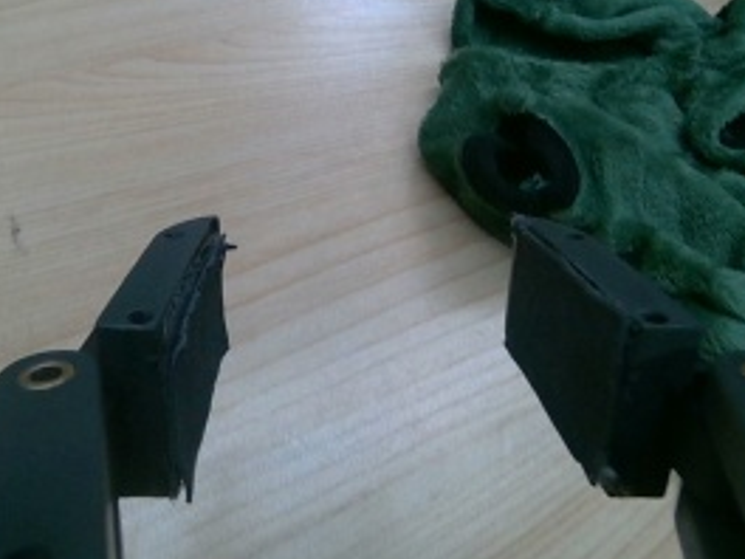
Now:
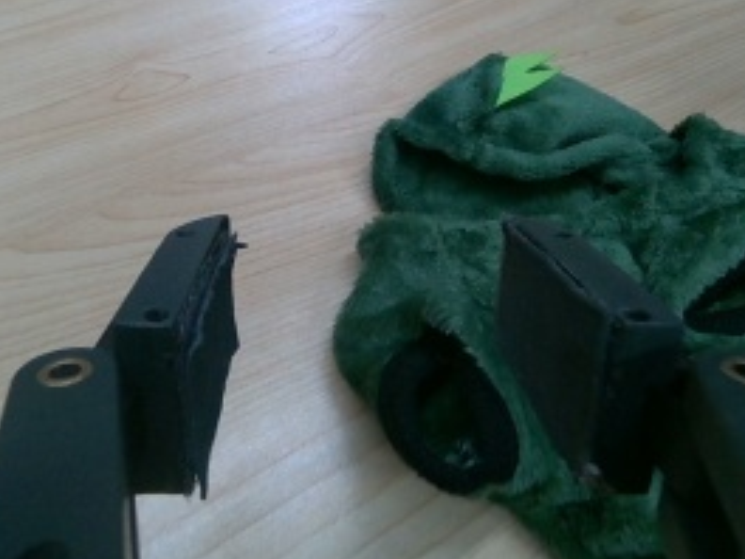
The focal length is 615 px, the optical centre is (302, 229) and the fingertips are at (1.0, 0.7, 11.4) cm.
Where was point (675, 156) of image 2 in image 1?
[719, 31]
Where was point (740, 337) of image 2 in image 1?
out of view
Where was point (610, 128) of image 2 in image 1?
[664, 1]
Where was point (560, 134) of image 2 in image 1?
[618, 3]
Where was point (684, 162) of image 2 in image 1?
[727, 29]
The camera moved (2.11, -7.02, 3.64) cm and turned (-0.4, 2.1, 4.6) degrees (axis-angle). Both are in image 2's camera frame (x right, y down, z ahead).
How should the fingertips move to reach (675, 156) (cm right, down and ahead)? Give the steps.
Match in image 1: (719, 31)
Lens distortion: small
Corrected for the turn = (719, 31) rotated by (0.4, -2.1, -4.6) degrees = (671, 0)
Parallax in y = 0 − 156 = -156 px
Pixels from centre = 0 − 229 = -229 px
Depth = (focal length × move down − pixels from centre × move ahead) ÷ parallax = (615 × (-7.02) − (-229) × 3.64) ÷ (-156) = (-4317.3 − (-833.56)) ÷ (-156) = -3483.74 ÷ (-156) = 22.3 cm
Right of the camera = (x − centre x) × depth ÷ focal length = (675 − 302) × 22.3 ÷ 615 = 13.5 cm
Down from the camera = (y − centre y) × depth ÷ focal length = (156 − 229) × 22.3 ÷ 615 = -2.6 cm
Offset = (right, down, depth) − fingertips = (13.5, -2.6, 22.3) − (1.0, 0.7, 11.4) = (12.5, -3.3, 10.9) cm
Would the fingertips close on that exact spot? no
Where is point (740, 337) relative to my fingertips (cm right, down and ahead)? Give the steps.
Match in image 1: out of view, so can't triangulate
Estimated depth ≈ 17.5 cm
Right of the camera = (x − centre x) × depth ÷ focal length = (740 − 302) × 17.5 ÷ 615 = 12.5 cm
Down from the camera = (y − centre y) × depth ÷ focal length = (337 − 229) × 17.5 ÷ 615 = 3.1 cm
Offset = (right, down, depth) − fingertips = (12.5, 3.1, 17.5) − (1.0, 0.7, 11.4) = (11.5, 2.4, 6.1) cm
Would the fingertips close on that exact spot? no
